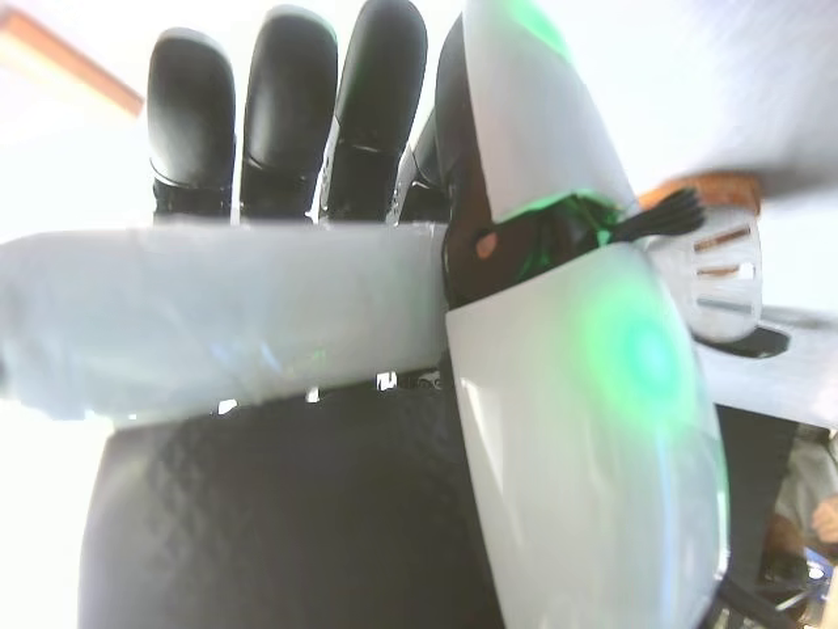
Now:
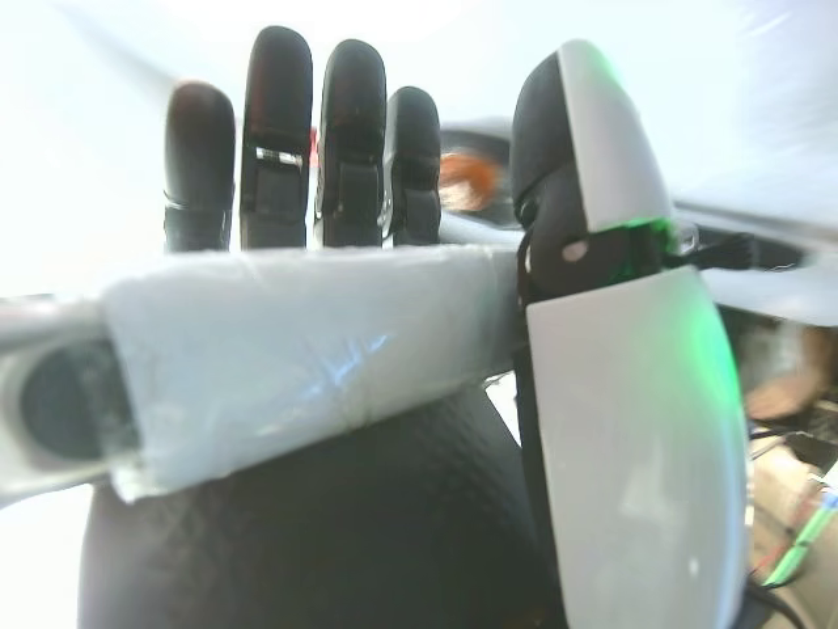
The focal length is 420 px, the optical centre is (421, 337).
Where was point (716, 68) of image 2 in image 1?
[624, 157]
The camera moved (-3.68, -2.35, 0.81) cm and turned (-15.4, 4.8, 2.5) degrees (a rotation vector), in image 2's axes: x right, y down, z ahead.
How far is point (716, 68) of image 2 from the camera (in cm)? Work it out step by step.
In image 1: (624, 157)
Lens distortion: too large to triangulate
Depth by eye ~ 13.2 cm
